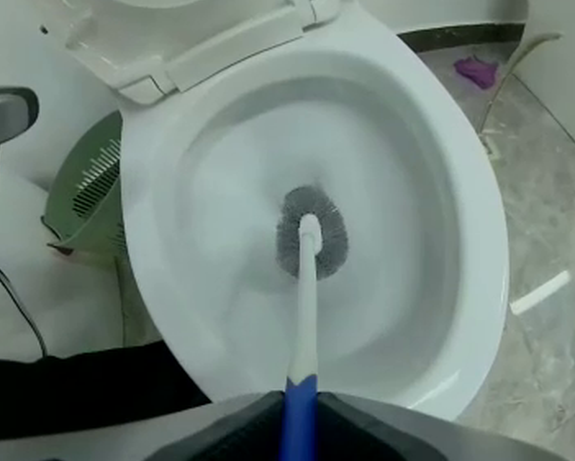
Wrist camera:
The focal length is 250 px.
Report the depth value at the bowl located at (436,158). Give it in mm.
199mm.

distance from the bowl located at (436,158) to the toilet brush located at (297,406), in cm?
22cm.

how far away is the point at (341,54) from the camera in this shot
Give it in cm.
27cm.

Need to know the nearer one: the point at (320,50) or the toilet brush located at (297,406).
The toilet brush located at (297,406).

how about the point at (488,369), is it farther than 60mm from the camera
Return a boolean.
True

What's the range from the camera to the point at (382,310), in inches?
10in.

